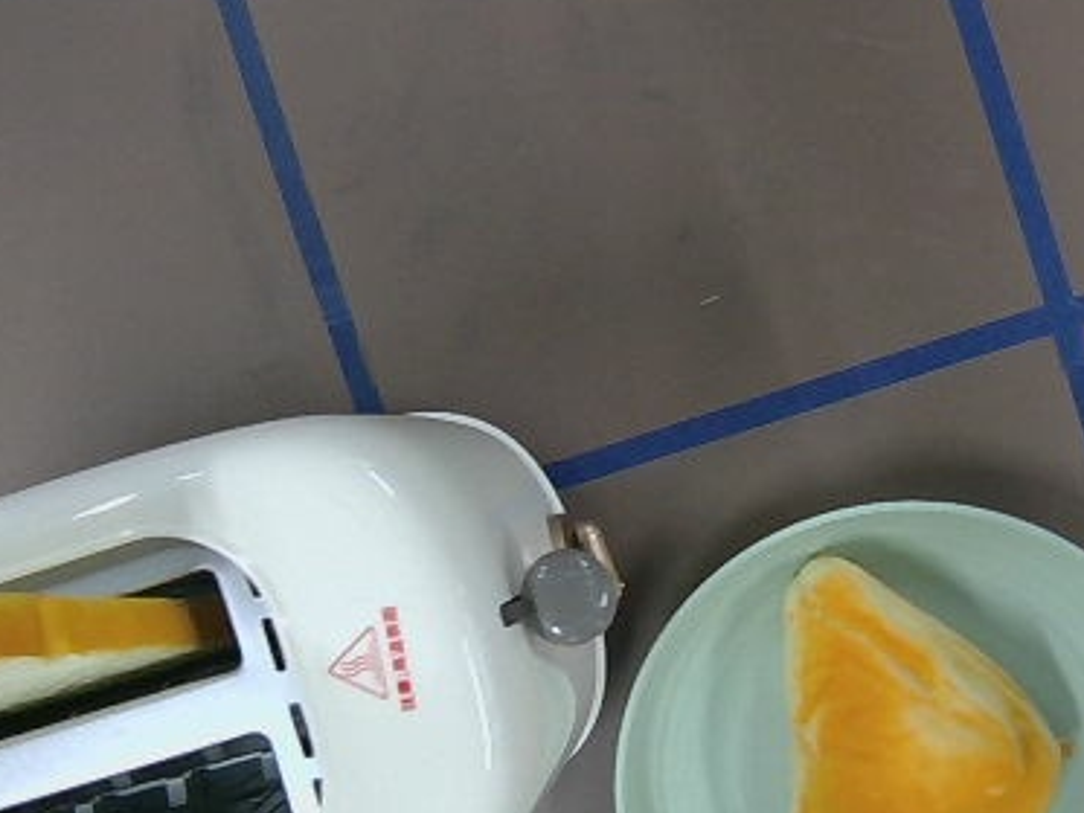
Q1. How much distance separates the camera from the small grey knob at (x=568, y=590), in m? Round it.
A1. I'd estimate 0.34 meters.

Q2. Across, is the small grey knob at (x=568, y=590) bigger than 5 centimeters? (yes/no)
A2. no

